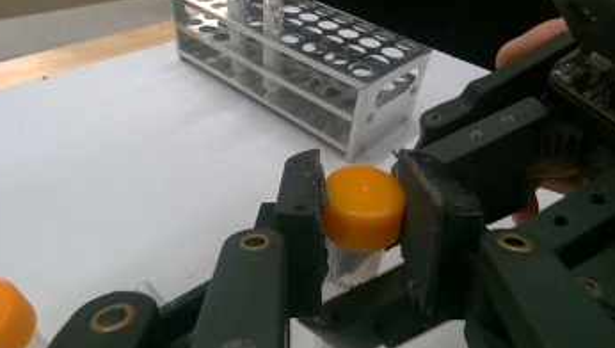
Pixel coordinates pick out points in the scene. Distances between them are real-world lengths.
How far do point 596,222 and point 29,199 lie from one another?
316 mm

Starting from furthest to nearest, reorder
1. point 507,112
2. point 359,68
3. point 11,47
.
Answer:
point 11,47 → point 359,68 → point 507,112

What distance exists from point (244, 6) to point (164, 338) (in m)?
0.34

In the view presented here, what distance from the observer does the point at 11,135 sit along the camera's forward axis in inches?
12.51

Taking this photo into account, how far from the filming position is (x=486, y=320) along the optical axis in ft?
0.23

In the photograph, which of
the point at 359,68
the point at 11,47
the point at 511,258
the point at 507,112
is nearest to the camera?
the point at 511,258

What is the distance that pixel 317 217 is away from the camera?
7.9 centimetres

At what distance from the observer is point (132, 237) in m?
0.25

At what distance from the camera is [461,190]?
0.08 m

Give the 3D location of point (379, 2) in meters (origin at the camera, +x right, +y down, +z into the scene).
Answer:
(0.237, -0.562, 1.259)

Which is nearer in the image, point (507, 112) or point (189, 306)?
point (189, 306)

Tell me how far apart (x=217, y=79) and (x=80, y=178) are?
174 mm

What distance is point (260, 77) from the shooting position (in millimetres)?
376

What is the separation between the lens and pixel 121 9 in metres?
2.25

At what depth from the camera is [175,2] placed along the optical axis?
1.285ft

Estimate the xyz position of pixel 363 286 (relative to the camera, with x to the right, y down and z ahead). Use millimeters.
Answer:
(15, 30, 103)

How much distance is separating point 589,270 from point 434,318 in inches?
1.46

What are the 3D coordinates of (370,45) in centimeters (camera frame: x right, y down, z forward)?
(5.4, -10.9, 32.7)

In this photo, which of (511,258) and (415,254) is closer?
(511,258)

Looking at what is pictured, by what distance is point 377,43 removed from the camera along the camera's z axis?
33.0cm

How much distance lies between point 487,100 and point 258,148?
229mm

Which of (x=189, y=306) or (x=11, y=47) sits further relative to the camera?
(x=11, y=47)

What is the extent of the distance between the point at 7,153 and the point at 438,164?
0.33 metres
